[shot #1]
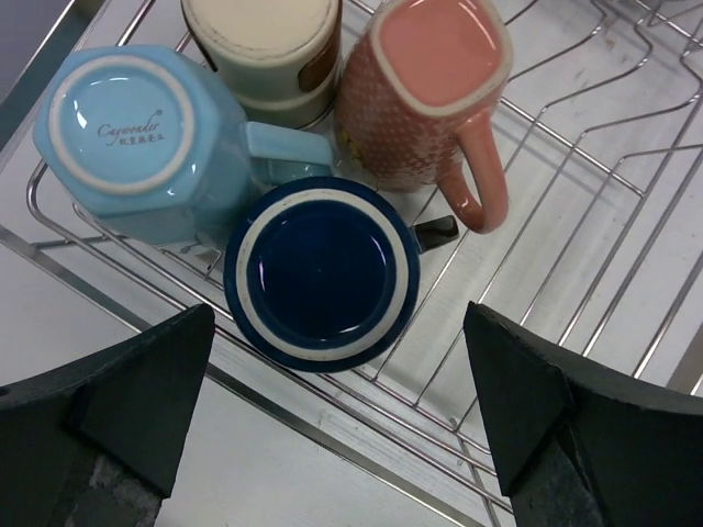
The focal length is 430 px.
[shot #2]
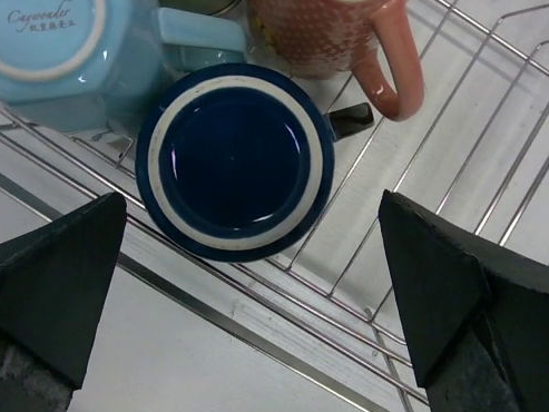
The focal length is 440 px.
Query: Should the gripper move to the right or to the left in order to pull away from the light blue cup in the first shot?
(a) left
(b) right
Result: b
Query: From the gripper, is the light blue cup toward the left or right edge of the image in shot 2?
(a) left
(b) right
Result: a
